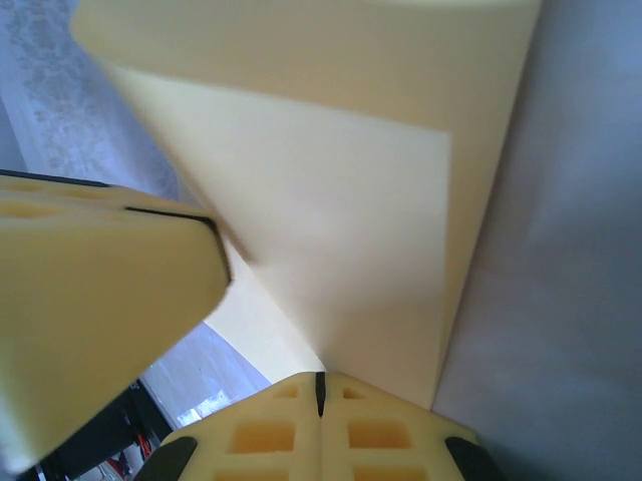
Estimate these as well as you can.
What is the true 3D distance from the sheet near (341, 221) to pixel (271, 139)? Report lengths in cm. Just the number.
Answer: 2.2
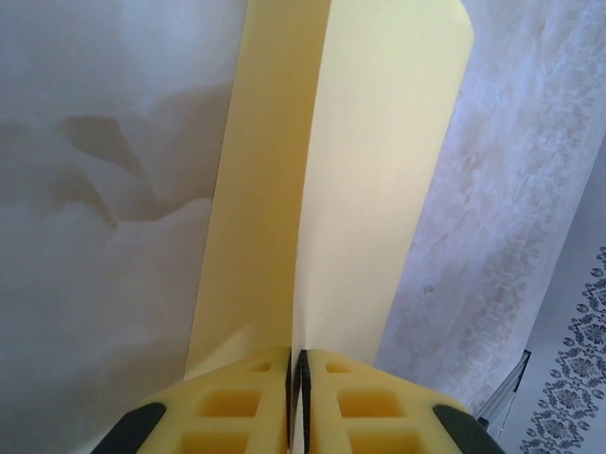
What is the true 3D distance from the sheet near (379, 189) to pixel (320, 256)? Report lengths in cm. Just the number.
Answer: 3.3
